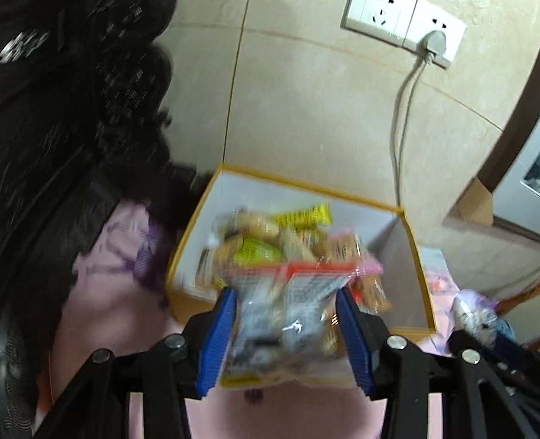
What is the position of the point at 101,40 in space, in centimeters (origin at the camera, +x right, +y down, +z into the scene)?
(-21.6, -22.7, 21.7)

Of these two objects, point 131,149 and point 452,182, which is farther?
point 452,182

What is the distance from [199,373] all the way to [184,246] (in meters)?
0.246

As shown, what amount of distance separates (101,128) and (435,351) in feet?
2.162

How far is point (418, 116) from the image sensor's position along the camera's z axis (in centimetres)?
34.1

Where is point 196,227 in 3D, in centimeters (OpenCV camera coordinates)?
(-9.7, 1.0, 33.4)

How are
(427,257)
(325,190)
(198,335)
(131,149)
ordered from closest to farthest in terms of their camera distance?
1. (198,335)
2. (131,149)
3. (325,190)
4. (427,257)

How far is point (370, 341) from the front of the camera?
74 millimetres

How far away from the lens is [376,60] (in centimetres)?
29.3

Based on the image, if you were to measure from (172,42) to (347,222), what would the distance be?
1.350 ft

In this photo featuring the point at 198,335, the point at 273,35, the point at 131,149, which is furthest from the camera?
the point at 131,149

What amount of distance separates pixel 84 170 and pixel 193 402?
0.370 metres

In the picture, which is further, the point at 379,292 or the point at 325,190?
the point at 325,190

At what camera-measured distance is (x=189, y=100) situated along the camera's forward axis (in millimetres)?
367

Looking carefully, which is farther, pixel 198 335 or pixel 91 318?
pixel 91 318

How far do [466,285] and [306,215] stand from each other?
66.4 centimetres

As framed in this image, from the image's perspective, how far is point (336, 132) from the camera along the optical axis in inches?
15.14

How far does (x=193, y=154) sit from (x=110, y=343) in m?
0.335

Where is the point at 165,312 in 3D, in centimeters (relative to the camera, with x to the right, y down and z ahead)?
(-15.2, 13.2, 33.6)

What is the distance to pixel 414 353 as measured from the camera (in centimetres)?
6.2

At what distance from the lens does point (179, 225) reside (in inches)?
17.35

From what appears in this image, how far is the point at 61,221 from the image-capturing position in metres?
0.282

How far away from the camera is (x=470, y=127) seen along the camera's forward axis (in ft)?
1.083
